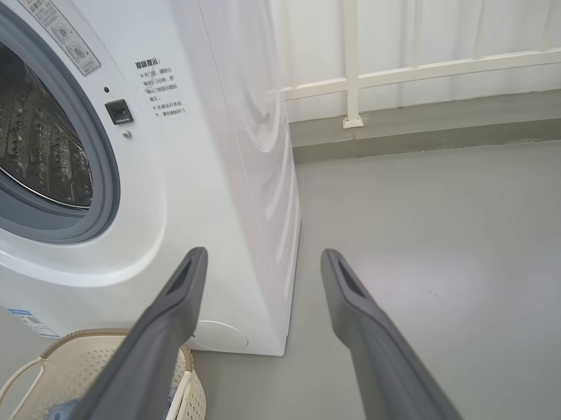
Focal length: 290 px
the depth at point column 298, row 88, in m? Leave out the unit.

1.006

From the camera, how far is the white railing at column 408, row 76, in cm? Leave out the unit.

96.9

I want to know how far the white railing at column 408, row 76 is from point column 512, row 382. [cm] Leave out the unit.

87.1

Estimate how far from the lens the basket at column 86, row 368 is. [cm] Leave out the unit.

47.0

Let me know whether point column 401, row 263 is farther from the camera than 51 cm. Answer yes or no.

yes

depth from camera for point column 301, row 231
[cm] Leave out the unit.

76.7

